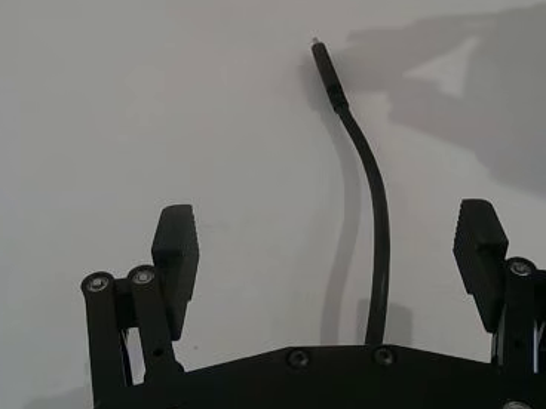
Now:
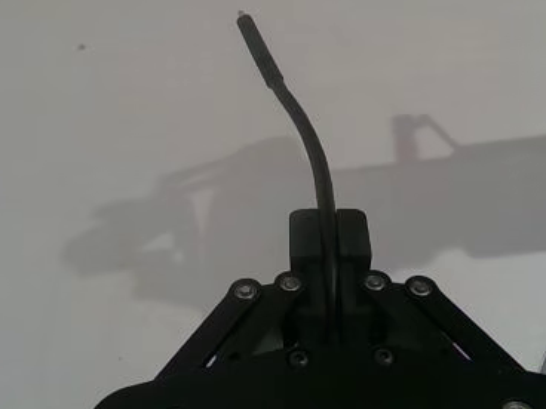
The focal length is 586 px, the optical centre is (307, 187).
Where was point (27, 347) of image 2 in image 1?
hidden
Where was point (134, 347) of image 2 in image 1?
[230, 319]
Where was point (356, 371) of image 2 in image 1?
on the gripper
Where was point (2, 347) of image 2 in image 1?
[67, 296]
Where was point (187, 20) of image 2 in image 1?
out of view
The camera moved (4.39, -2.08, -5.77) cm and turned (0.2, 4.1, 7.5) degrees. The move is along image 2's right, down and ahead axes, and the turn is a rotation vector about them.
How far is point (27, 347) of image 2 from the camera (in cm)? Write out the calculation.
Match in image 1: hidden, so can't triangulate
Estimated depth ≈ 28.9 cm
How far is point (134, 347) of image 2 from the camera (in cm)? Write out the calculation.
Match in image 1: (230, 319)
Lens distortion: small
With the camera's turn undone = (230, 319) rotated by (-0.2, -4.1, -7.5) degrees = (205, 334)
Parallax in x = 205 - 134 = 71 px
Pixels from centre = 205 - 307 = -102 px
Depth = (focal length × move right - pixels from centre × move ahead) / parallax = (586 × 4.39 - (-102) × (-5.77)) / 71 = (2572.54 - 588.54) / 71 = 1984 / 71 = 27.9 cm
